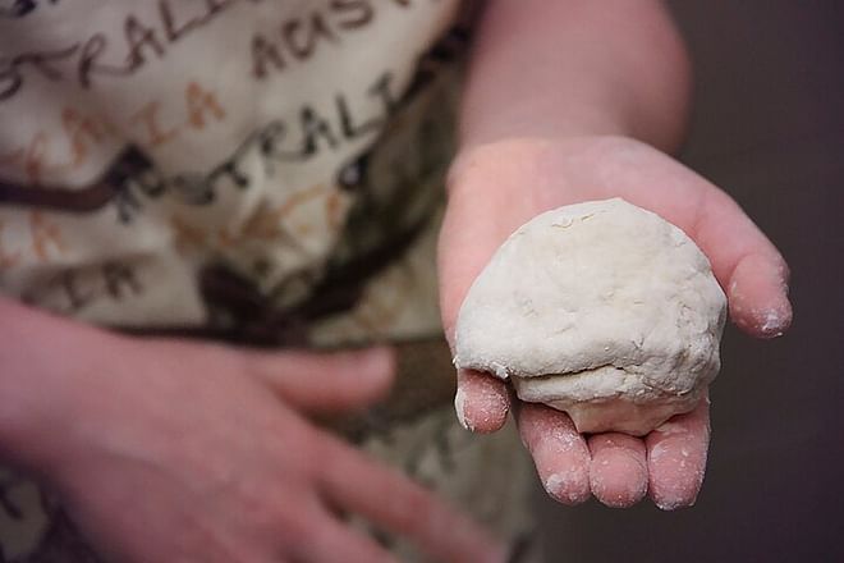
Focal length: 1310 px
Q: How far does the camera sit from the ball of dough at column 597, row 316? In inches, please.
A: 18.6 in
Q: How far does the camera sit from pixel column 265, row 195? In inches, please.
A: 25.7 in
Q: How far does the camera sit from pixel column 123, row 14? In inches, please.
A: 23.3 in
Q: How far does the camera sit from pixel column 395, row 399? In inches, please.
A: 27.7 in
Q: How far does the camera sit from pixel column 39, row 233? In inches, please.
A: 24.5 in
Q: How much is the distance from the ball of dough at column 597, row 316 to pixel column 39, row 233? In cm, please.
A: 29.0 cm
